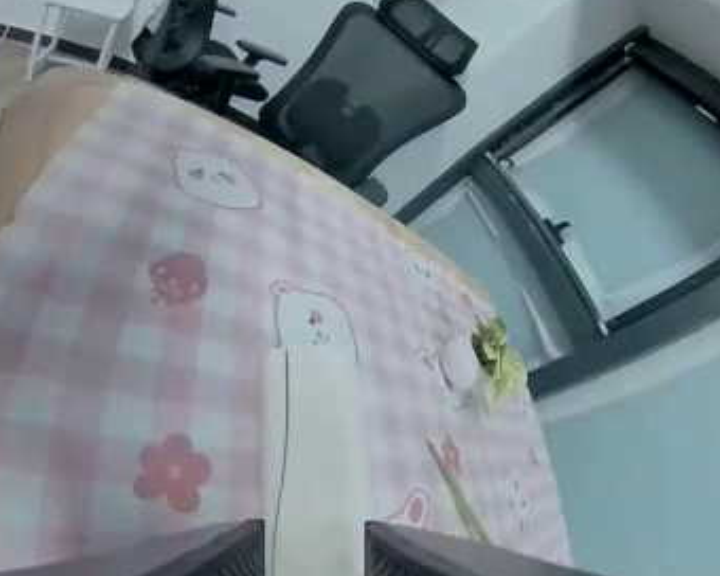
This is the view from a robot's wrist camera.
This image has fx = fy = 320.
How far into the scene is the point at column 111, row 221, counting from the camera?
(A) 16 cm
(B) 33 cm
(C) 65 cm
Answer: (A)
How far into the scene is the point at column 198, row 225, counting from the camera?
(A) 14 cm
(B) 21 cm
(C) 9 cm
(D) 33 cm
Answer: (B)
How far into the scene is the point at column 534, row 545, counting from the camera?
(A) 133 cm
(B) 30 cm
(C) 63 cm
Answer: (B)
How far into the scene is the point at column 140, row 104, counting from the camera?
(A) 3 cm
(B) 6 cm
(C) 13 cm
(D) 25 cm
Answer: (D)
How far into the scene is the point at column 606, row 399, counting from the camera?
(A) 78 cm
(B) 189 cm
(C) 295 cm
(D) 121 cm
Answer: (A)
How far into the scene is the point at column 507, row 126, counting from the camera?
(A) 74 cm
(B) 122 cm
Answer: (B)
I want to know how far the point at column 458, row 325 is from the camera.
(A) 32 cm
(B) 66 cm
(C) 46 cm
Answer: (C)
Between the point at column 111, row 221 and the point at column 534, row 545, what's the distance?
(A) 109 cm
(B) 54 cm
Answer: (B)
